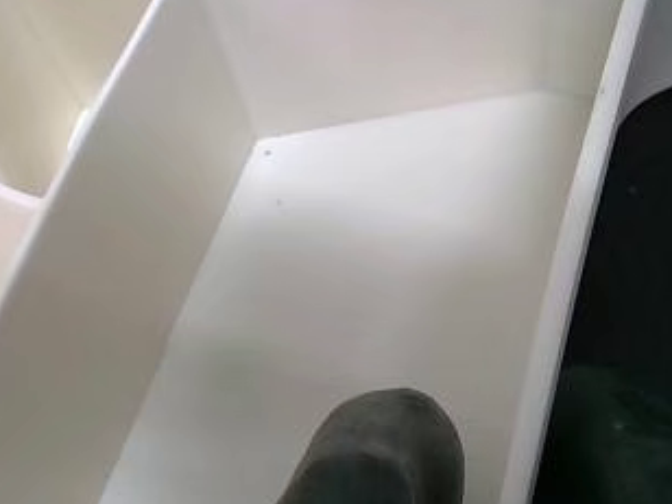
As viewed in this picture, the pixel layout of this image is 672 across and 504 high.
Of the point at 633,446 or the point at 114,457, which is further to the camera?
the point at 114,457

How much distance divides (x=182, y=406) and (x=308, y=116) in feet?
0.183

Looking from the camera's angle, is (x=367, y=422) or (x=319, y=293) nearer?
(x=367, y=422)

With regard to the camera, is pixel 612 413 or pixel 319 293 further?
pixel 319 293

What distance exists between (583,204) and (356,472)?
4.6 centimetres

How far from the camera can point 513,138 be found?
0.468 ft

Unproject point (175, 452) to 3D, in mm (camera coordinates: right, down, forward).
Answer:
(-24, 30, 132)

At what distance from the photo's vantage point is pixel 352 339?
13.7 centimetres

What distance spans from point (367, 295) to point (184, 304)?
31mm

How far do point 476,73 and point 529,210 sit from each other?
23 mm

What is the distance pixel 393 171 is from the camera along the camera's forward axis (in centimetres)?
15.2

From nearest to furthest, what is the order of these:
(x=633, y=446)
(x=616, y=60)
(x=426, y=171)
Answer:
(x=633, y=446) < (x=616, y=60) < (x=426, y=171)

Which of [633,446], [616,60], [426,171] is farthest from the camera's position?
[426,171]

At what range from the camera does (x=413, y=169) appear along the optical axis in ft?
0.494

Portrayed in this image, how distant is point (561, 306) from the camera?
0.300 feet

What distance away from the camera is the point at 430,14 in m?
0.131

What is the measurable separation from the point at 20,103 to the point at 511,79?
0.080 metres

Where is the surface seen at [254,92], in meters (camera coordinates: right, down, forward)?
(-0.014, -0.027, 0.157)

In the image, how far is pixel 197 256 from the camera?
151 mm

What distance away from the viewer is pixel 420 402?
0.102 meters

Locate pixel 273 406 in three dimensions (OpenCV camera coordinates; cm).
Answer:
(-0.9, 2.3, 13.2)

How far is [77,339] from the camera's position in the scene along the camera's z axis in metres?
0.125

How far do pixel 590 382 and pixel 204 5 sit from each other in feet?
0.291
